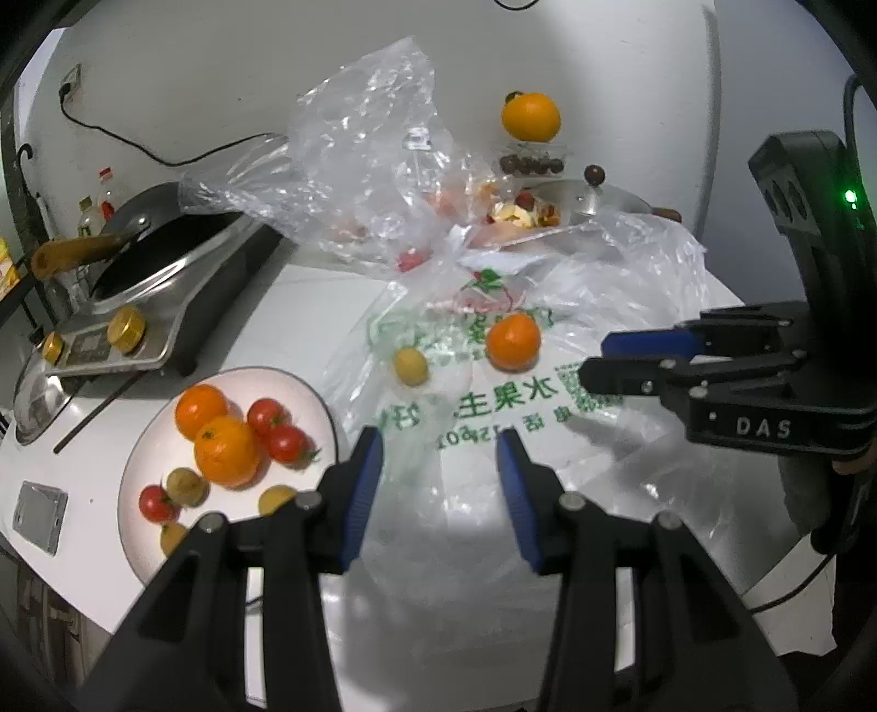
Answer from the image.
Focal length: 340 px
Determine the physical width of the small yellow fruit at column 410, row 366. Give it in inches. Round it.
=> 1in
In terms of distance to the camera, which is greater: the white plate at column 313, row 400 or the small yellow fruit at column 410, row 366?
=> the small yellow fruit
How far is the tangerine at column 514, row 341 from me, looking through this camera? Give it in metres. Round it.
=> 0.23m
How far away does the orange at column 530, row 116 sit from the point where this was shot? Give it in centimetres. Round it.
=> 41cm
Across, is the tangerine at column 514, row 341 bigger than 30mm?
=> yes
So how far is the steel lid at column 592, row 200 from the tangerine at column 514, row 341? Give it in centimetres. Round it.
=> 25cm
